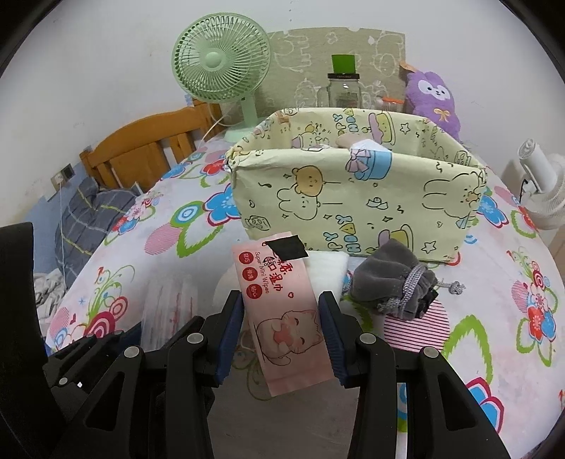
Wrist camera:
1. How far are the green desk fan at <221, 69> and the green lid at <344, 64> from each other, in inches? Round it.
about 10 inches
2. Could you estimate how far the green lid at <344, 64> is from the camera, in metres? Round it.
about 0.33 metres
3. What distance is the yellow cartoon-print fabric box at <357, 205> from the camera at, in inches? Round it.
about 6 inches
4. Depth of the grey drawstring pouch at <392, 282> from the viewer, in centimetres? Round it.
about 13 centimetres
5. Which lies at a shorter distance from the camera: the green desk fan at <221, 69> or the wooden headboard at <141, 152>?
the green desk fan
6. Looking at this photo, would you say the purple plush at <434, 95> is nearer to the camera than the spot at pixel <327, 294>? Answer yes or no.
no
